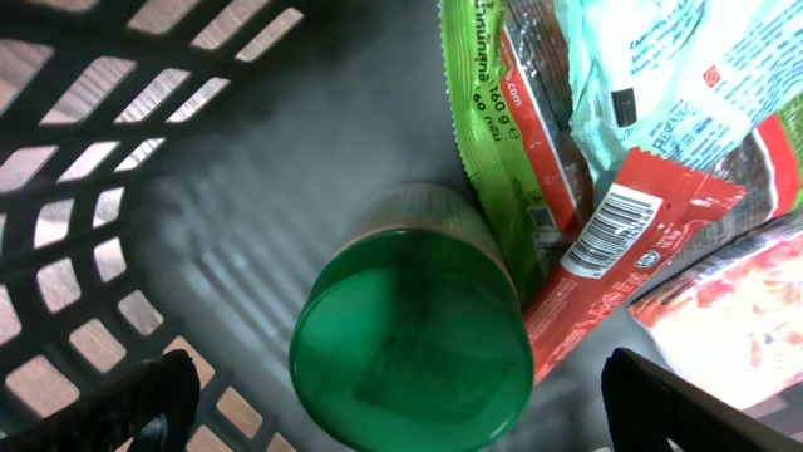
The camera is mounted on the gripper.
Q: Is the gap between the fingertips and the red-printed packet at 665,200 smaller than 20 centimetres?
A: yes
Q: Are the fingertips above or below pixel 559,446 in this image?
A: above
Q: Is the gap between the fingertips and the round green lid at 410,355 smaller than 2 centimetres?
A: yes
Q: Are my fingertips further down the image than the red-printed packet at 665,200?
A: yes
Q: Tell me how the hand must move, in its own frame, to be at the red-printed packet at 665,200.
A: 7.3 centimetres right, 3.0 centimetres up and 3.3 centimetres forward
